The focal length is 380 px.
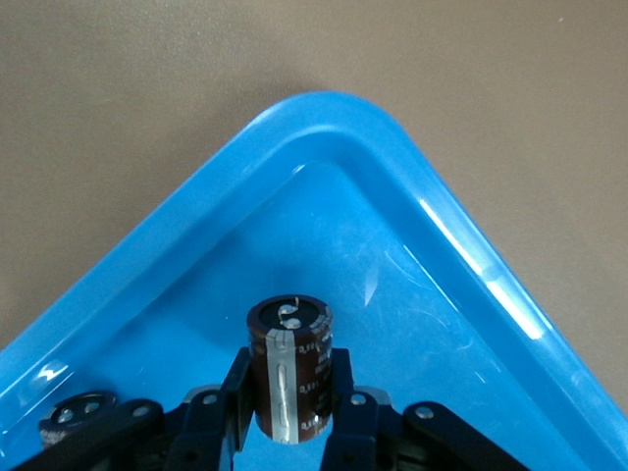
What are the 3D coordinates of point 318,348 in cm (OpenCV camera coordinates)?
(0.0, 3.6, 12.6)

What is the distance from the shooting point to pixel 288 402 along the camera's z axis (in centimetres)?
12.7

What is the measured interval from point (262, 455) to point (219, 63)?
0.599 feet

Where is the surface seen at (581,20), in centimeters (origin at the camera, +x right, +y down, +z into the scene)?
(10.7, -8.9, 15.3)

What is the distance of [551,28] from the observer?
0.504 feet

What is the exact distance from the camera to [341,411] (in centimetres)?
11.2

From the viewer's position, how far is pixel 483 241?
13.6 cm

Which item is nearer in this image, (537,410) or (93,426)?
(93,426)

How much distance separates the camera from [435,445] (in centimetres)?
9.7

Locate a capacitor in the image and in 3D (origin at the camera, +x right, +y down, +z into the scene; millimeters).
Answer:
[288,371], at (-9, 43, 123)

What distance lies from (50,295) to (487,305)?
188 mm

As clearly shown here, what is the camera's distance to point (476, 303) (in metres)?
0.15

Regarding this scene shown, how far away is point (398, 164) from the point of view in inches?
5.21

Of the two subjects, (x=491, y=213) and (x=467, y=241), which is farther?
(x=491, y=213)

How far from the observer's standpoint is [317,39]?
15.2 cm

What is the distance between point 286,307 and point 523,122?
0.13 meters

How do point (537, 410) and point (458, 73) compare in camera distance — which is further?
point (537, 410)

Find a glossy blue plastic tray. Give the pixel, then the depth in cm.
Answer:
(461, 254), 13.8 cm

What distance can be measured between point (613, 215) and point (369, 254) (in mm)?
112
